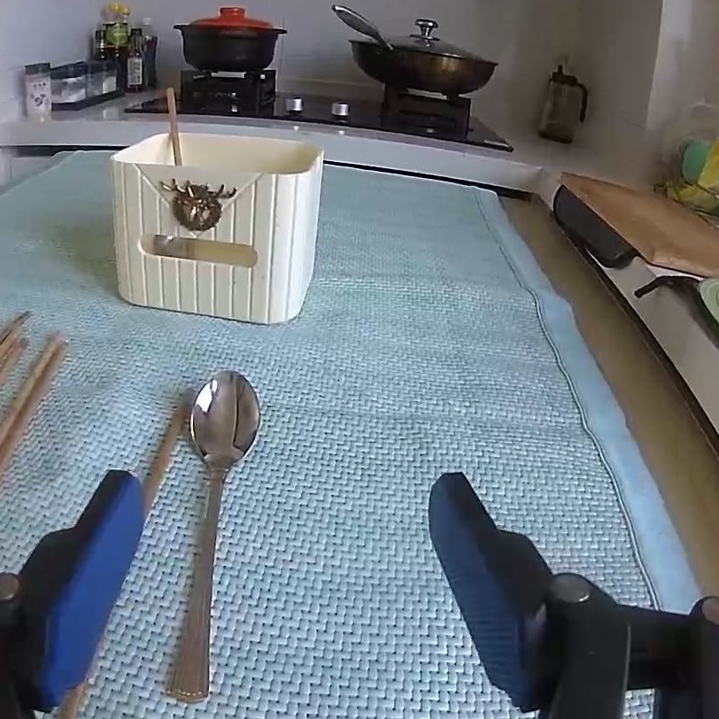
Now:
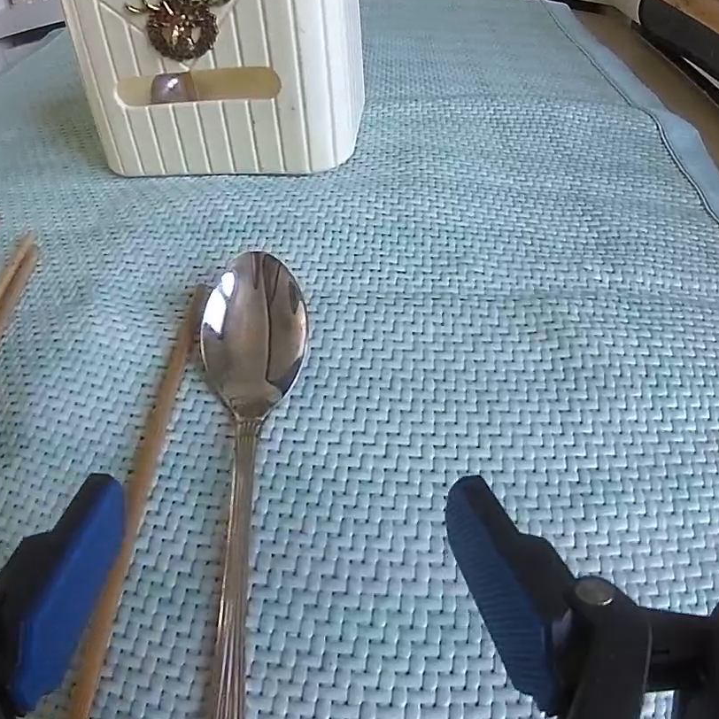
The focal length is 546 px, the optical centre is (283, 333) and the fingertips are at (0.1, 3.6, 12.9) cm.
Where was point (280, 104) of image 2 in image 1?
[254, 272]
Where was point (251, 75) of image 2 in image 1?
[237, 249]
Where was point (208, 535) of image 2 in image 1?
[190, 530]
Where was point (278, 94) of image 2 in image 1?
[254, 266]
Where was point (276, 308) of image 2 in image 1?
[242, 405]
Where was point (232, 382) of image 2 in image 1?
[210, 446]
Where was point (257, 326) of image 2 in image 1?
[229, 414]
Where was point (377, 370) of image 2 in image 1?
[300, 451]
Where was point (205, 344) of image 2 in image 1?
[194, 422]
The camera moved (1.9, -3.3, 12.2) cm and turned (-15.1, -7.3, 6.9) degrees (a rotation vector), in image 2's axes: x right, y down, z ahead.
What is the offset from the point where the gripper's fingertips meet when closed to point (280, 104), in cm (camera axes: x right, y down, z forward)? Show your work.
Match in image 1: (254, 272)
Lens distortion: noticeable, but triangulation still works here
Corrected for the turn = (254, 272) rotated by (15.1, 7.3, -6.9) degrees = (308, 118)
Disparity in x = 308 - 280 = 28 px
Pixels from centre = 308 - 283 = 25 px
Depth = (focal length * move right - pixels from centre * move ahead) / disparity = (546 * 1.9 - 25 * 12.2) / 28 = (1037.4 - 305) / 28 = 732.4 / 28 = 26.2 cm
Right of the camera ~ -0.2 cm
Down from the camera ~ -11.7 cm
Offset = (right, down, depth) - fingertips = (-0.2, -11.7, 26.2) - (0.1, 3.6, 12.9) = (-0.3, -15.3, 13.3) cm
Would the fingertips close on that exact spot? no
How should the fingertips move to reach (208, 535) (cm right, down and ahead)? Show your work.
Match in image 1: (190, 530)
Lens distortion: small
Corrected for the turn = (190, 530) rotated by (15.1, 7.3, -6.9) degrees = (278, 382)
Disparity in y = 382 - 535 = -153 px
Pixels from centre = 382 - 333 = 49 px
Depth = (focal length * move down - pixels from centre * move ahead) / disparity = (546 * (-3.3) - 49 * 12.2) / (-153) = (-1801.8 - 597.8) / (-153) = -2399.6 / (-153) = 15.7 cm
Right of the camera ~ -2.3 cm
Down from the camera ~ 6.1 cm
Offset = (right, down, depth) - fingertips = (-2.3, 6.1, 15.7) - (0.1, 3.6, 12.9) = (-2.4, 2.5, 2.8) cm
Would the fingertips close on that exact spot? no
